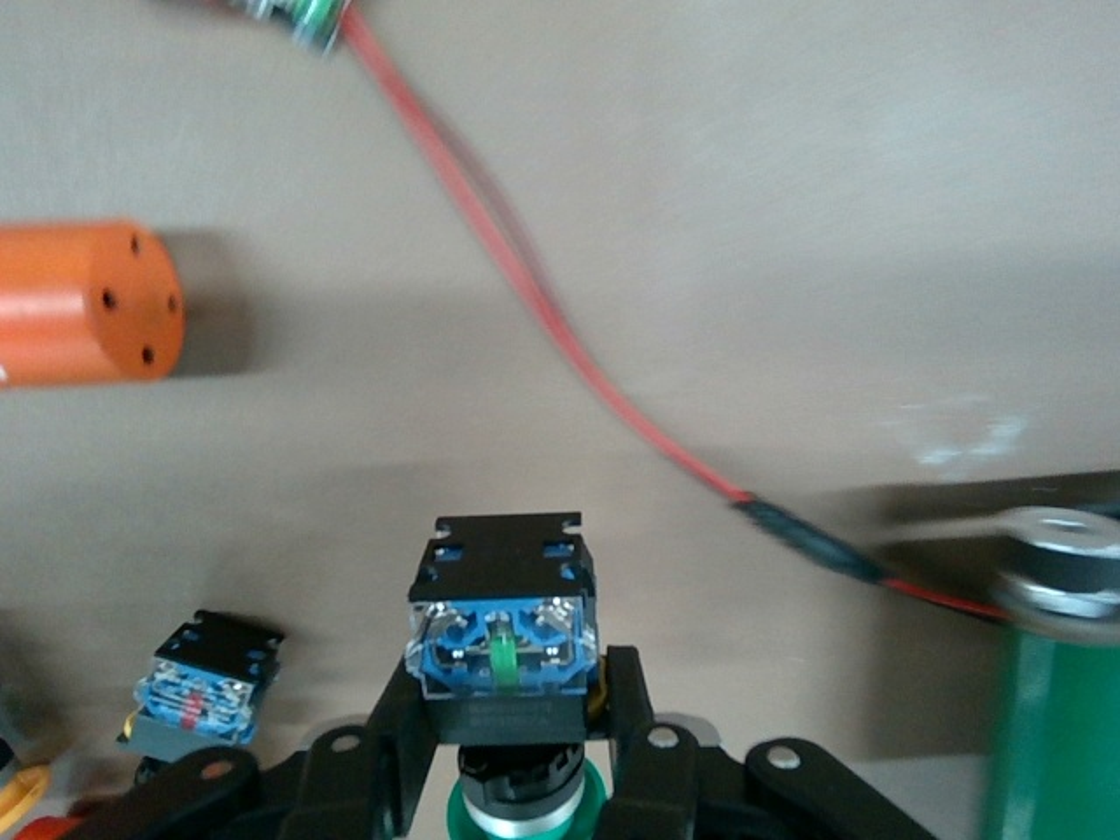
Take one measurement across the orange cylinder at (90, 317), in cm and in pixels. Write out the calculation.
True size ≈ 4.2 cm
Endpoints: (88, 225), (93, 383)
Apparent size = √((93 − 88)² + (383 − 225)²) = 158 px
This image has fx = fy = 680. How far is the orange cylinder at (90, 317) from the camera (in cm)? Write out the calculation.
Depth = focal length × true size ÷ apparent size = 680 × 4.2 ÷ 158 = 18.1 cm
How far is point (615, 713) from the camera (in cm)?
12.9
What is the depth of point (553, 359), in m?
0.219
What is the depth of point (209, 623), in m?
0.236
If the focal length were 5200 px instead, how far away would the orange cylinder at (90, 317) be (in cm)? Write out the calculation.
Depth = focal length × true size ÷ apparent size = 5200 × 4.2 ÷ 158 = 138.2 cm
